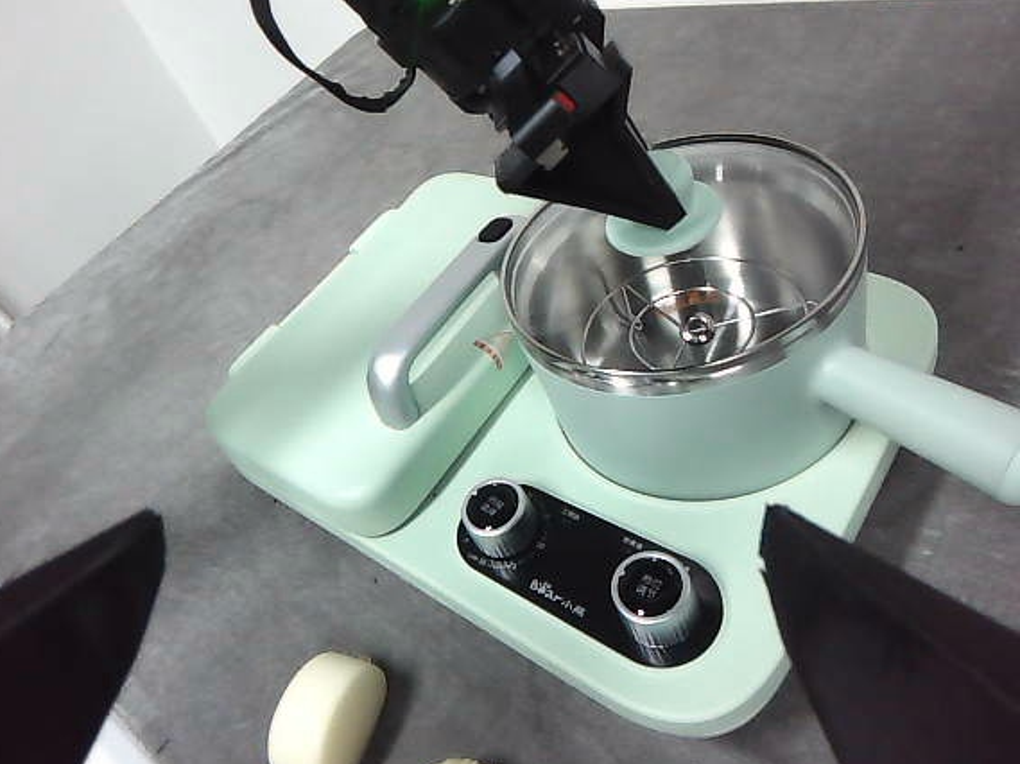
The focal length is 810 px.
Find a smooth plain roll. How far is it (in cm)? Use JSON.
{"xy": [325, 712], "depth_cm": 38.2}
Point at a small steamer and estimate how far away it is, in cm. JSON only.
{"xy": [680, 406], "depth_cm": 32.5}
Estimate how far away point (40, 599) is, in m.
0.09
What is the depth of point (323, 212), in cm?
78.6
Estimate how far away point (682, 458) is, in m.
0.35
